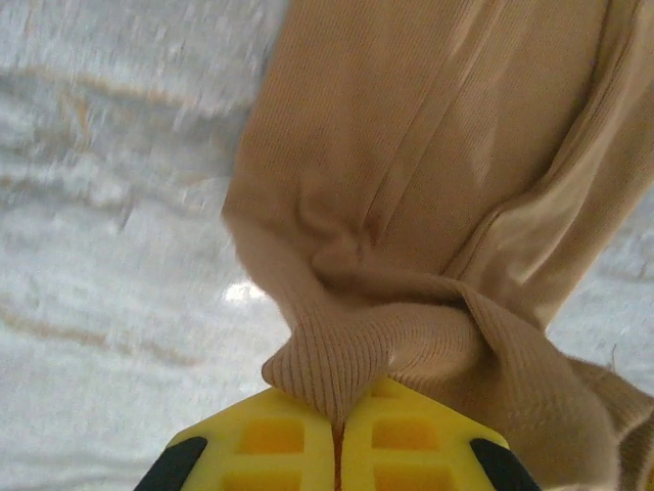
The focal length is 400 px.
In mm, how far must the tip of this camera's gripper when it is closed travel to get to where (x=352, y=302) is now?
96

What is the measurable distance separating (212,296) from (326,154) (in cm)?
9.7

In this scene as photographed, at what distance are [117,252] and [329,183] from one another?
4.39 inches

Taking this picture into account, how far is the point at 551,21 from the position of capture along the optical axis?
18.0 cm

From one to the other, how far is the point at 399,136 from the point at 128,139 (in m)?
0.125

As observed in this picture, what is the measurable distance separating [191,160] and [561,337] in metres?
0.248

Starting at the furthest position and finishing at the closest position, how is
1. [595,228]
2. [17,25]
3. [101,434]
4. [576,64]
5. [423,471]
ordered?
[101,434] > [595,228] > [576,64] > [17,25] > [423,471]

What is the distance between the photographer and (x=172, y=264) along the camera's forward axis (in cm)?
20.6

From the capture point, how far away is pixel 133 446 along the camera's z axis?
0.828ft

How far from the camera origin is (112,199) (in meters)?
0.188

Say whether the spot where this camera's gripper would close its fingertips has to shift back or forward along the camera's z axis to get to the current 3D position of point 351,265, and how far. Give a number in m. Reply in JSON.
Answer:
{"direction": "forward", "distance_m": 0.103}

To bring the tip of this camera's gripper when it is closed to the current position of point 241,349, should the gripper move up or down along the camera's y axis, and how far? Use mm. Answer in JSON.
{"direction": "down", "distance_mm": 25}

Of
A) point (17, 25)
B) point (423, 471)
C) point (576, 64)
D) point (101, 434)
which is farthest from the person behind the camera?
point (101, 434)

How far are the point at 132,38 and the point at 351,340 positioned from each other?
0.508 ft

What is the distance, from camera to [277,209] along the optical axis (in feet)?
0.637

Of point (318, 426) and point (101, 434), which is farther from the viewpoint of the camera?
point (101, 434)

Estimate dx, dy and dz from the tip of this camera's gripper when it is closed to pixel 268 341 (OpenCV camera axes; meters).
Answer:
(-0.038, 0.020, 0.140)

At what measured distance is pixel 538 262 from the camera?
223 mm

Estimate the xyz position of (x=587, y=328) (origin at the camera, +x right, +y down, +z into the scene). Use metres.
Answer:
(0.167, 0.054, 0.259)

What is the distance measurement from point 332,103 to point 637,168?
0.542 ft

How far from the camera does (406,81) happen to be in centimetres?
18.3

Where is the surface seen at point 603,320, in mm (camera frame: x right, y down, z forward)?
(177, 48, 258)

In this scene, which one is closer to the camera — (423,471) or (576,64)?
(423,471)

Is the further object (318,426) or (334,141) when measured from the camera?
(334,141)

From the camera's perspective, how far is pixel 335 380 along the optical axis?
79 millimetres

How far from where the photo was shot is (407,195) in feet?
0.671

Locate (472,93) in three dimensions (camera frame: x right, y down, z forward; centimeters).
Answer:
(6.7, -7.2, 18.9)
